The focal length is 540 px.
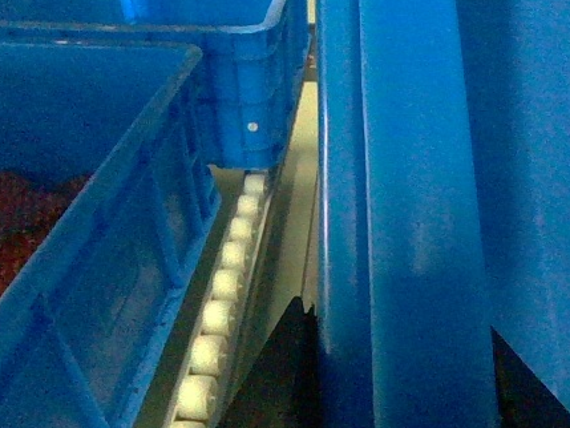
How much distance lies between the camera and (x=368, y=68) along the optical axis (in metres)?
0.08

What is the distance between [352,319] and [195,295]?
0.42 meters

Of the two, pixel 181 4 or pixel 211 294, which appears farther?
pixel 181 4

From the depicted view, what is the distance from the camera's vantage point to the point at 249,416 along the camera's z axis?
0.07 metres

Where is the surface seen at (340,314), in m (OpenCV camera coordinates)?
(0.008, 0.015, 0.078)

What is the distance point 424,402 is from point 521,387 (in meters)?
0.02

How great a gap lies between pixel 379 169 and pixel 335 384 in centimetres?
3.2

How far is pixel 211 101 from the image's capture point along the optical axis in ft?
1.74

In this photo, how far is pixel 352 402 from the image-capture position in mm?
77

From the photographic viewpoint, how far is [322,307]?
0.08 meters

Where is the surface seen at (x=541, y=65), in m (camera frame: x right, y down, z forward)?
(0.125, -0.072, 0.249)

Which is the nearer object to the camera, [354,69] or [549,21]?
[354,69]

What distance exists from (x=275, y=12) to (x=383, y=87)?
0.47m

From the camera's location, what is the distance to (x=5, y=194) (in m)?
0.51

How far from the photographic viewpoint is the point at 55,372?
277 mm

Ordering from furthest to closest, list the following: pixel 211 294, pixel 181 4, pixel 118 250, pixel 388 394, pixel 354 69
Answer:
1. pixel 181 4
2. pixel 211 294
3. pixel 118 250
4. pixel 354 69
5. pixel 388 394

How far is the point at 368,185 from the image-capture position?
0.248 feet

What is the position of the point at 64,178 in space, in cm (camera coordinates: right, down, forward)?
(-21.7, -3.5, 55.2)

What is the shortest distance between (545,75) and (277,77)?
1.104ft

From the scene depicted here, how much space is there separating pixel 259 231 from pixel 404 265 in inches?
18.07

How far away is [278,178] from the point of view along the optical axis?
1.973 ft

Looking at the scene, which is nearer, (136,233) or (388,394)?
(388,394)

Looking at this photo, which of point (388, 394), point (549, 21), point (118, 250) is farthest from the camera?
point (118, 250)
